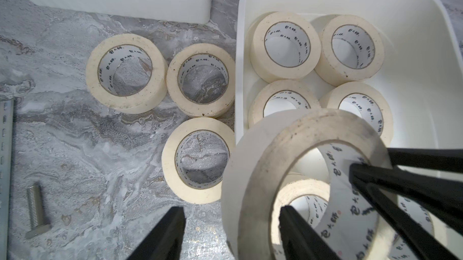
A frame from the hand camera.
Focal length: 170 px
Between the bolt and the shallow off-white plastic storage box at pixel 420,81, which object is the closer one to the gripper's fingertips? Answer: The bolt.
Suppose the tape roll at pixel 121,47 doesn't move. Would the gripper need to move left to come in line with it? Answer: Yes.
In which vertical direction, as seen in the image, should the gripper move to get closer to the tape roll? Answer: Up.
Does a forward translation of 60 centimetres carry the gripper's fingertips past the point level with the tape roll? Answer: Yes.
